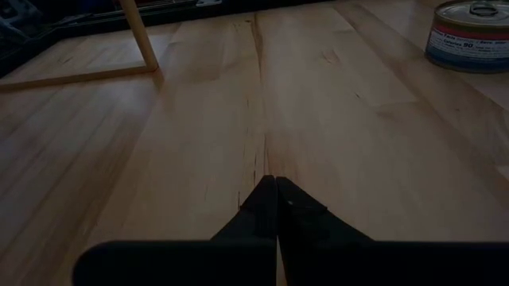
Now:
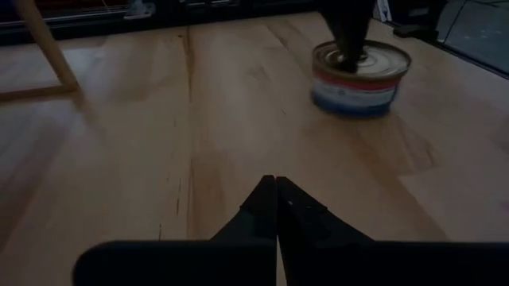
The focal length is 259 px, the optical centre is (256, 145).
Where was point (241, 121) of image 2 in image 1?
[313, 103]
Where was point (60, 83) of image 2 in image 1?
[144, 64]
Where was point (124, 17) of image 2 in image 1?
[196, 4]
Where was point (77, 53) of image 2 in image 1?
[156, 39]
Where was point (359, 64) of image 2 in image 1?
moved
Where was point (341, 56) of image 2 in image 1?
moved
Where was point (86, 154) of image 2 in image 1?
[168, 126]
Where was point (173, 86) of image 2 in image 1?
[244, 68]
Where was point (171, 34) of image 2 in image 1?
[239, 20]
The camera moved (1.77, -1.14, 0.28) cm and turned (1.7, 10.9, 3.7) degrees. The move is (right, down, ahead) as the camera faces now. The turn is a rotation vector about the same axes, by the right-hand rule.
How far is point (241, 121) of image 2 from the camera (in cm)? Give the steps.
In image 1: (313, 103)
Lens distortion: small
Corrected for the turn = (313, 103) rotated by (-1.7, -10.9, -3.7) degrees = (260, 110)
Shift in x = 260 - 241 = 19 px
Pixels from centre = 260 - 256 = 4 px
Depth = (focal length * move right - pixels from centre * move ahead) / shift = (259 * 1.77 - 4 * 0.28) / 19 = (458.43 - 1.12) / 19 = 457.31 / 19 = 24.1 cm
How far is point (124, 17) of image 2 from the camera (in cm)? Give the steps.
In image 1: (196, 4)
Lens distortion: small
Corrected for the turn = (196, 4) rotated by (-1.7, -10.9, -3.7) degrees = (133, 11)
Shift in x = 133 - 124 = 9 px, too small to triangulate
Estimated depth ≈ 46.3 cm
